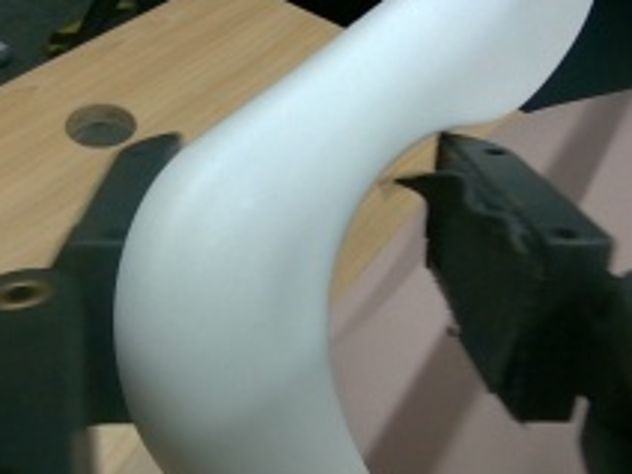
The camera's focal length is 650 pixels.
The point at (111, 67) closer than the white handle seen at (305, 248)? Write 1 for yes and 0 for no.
0
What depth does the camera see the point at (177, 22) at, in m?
0.551 m
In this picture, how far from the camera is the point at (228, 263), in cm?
7.7 cm
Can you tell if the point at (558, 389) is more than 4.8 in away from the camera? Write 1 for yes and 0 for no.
0
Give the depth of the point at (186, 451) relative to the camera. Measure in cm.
7.8 cm
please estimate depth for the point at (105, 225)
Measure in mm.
83 mm
